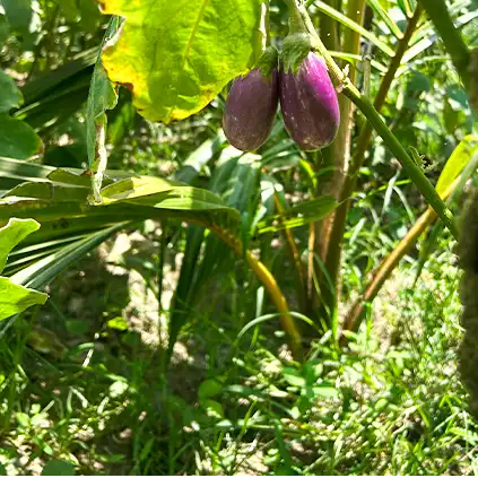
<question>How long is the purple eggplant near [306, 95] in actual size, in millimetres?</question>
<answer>Maybe 84 mm.</answer>
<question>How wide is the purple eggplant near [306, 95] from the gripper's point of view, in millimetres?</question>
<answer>Looks like 40 mm.</answer>
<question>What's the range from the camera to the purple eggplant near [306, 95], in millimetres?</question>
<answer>It's about 865 mm away.</answer>
